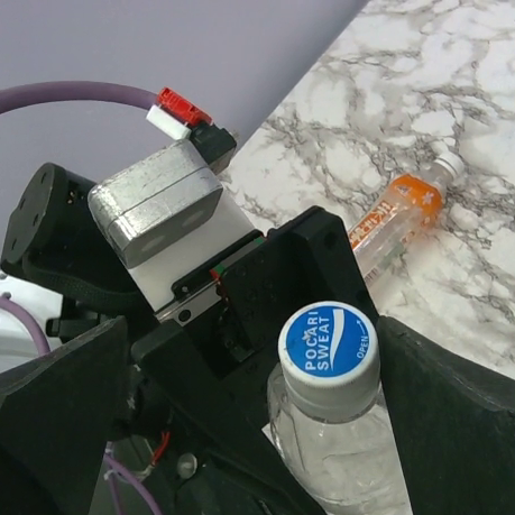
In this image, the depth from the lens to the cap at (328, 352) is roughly 13cm.
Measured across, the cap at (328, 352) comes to 3cm.
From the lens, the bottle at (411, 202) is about 47cm away.
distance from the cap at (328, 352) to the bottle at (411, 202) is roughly 38cm
